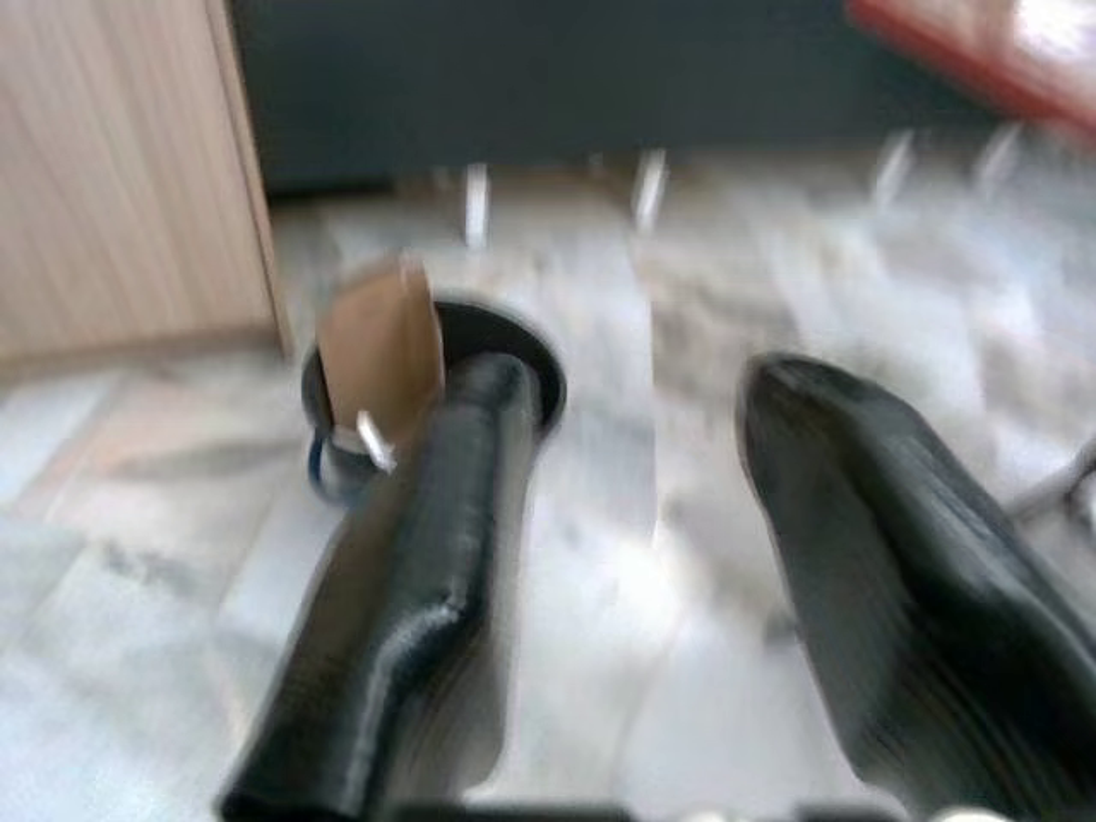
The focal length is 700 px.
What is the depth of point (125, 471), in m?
0.96
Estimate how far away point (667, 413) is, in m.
1.18
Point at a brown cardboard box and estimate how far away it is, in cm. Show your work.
Pixel: (379, 338)
Endpoints: (324, 370), (440, 345)
Apparent span = √((440 − 324)² + (370 − 345)²) = 119 px
Real span ≈ 14.6 cm
Depth = focal length × real span / apparent span = 700 × 14.6 / 119 = 85.9 cm
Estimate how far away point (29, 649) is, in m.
0.80
